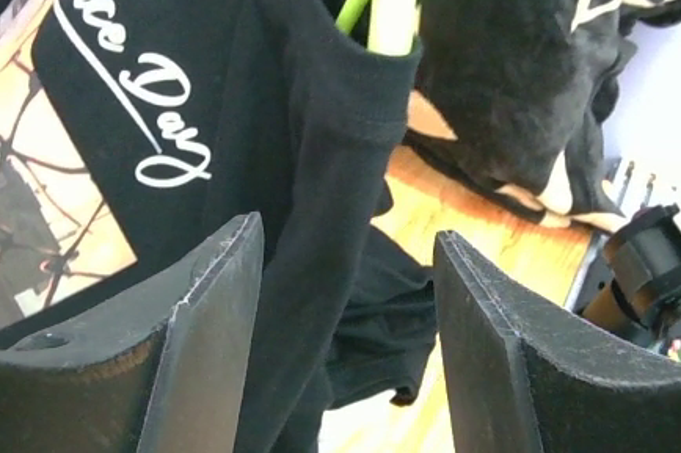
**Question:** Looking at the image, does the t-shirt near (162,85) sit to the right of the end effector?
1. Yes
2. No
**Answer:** 2.

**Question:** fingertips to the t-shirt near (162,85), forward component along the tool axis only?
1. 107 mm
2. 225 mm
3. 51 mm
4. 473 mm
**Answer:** 1.

